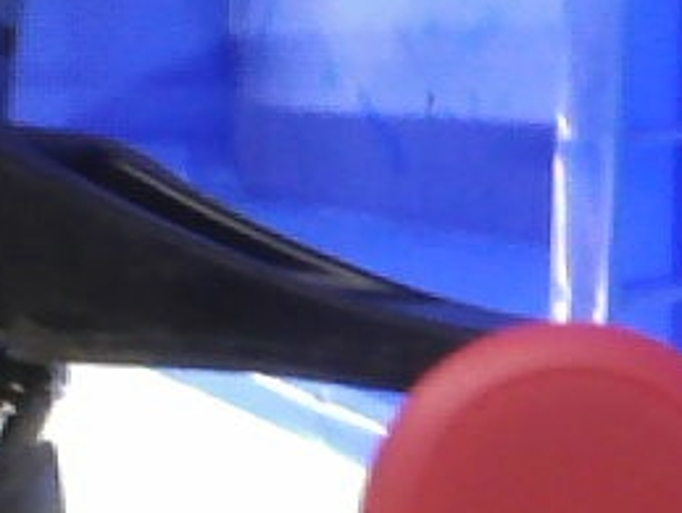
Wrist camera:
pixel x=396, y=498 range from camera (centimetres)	10.9
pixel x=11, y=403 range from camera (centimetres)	19.4
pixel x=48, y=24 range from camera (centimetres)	56.2
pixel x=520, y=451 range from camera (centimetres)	10.7
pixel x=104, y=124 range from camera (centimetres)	57.7
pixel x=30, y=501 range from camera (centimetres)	11.1
